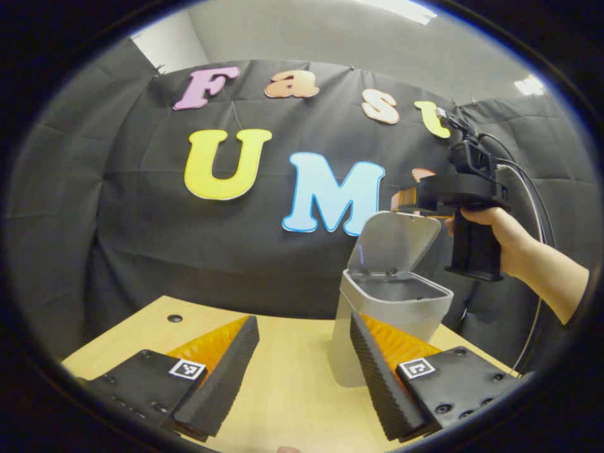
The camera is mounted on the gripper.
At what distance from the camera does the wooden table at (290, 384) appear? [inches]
about 13.9 in
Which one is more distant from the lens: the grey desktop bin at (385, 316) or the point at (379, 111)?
the point at (379, 111)
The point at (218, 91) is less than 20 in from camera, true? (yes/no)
no
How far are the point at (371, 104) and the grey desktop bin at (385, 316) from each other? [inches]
about 40.3 in
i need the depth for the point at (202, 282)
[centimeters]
about 72.1 cm
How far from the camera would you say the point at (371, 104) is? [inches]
about 31.1 in
